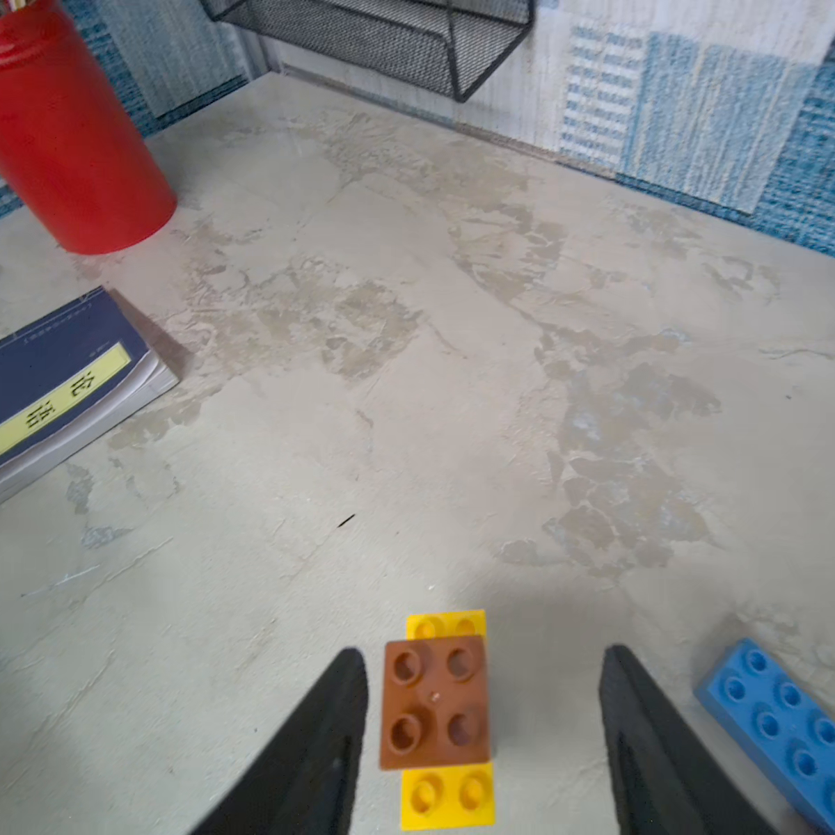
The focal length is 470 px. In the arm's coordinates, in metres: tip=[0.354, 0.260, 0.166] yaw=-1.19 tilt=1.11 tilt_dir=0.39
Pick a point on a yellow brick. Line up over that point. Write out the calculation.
Yellow brick: at (447, 800)
Going straight down, the gripper lands at: (489, 718)
Gap right in the image ≈ -0.014 m
Gap up in the image ≈ -0.018 m
Image right, in the arm's axes = (cos(yaw), sin(yaw)) = (cos(-1.19), sin(-1.19)) = (0.372, -0.928)
Image up, in the arm's axes = (-sin(yaw), cos(yaw)) = (0.928, 0.372)
Move = gap right * image right + gap up * image up = -0.014 * (0.372, -0.928) + (-0.018) * (0.928, 0.372) = (-0.022, 0.006) m
New position = tip + move = (0.354, 0.260) + (-0.022, 0.006) = (0.332, 0.266) m
Distance to move = sqrt((-0.022)^2 + 0.006^2) = 0.023 m
Lined up already (within 0.02 m)? 0.023 >= 0.02, so no
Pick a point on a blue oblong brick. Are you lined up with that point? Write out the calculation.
Blue oblong brick: at (792, 736)
Going straight down, the gripper lands at: (489, 718)
Gap right in the image ≈ 0.127 m
Gap up in the image ≈ 0.003 m
Image right, in the arm's axes = (cos(yaw), sin(yaw)) = (cos(-1.19), sin(-1.19)) = (0.372, -0.928)
Image up, in the arm's axes = (-sin(yaw), cos(yaw)) = (0.928, 0.372)
Move = gap right * image right + gap up * image up = 0.127 * (0.372, -0.928) + 0.003 * (0.928, 0.372) = (0.050, -0.117) m
New position = tip + move = (0.354, 0.260) + (0.050, -0.117) = (0.404, 0.143) m
Distance to move = sqrt(0.050^2 + (-0.117)^2) = 0.127 m
Lined up (within 0.02 m)? 0.127 >= 0.02, so no
